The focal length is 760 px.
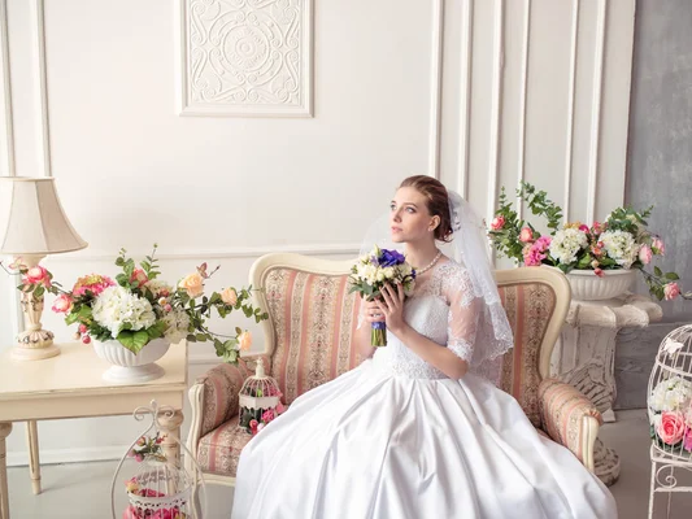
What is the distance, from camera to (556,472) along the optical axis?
2.48 m

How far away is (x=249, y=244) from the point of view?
393 centimetres

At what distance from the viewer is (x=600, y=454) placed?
375cm

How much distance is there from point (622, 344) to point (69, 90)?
11.5 ft

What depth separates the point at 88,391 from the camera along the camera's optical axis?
287cm

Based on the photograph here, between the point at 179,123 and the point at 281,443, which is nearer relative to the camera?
the point at 281,443

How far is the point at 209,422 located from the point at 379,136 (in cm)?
179

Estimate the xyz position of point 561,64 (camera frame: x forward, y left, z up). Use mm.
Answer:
(4192, -1200, 1088)

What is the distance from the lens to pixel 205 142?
12.4 ft

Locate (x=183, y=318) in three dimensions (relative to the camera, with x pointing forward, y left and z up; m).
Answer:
(2.89, 0.62, -0.23)

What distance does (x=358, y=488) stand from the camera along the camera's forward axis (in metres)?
2.38

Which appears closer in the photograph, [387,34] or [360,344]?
[360,344]

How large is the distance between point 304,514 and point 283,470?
0.63 feet

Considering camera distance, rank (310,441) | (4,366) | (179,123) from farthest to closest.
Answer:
(179,123) > (4,366) > (310,441)

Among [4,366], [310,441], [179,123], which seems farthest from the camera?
[179,123]

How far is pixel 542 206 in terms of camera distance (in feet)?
13.8

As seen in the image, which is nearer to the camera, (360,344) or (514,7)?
(360,344)

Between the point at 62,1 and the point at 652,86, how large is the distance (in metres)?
3.25

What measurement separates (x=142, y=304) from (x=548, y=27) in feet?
8.91

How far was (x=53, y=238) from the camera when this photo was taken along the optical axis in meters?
3.17

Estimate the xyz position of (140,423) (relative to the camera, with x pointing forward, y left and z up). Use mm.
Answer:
(3883, 1050, -841)

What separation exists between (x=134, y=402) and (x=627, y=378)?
3.16 meters

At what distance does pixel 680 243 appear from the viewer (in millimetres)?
4657
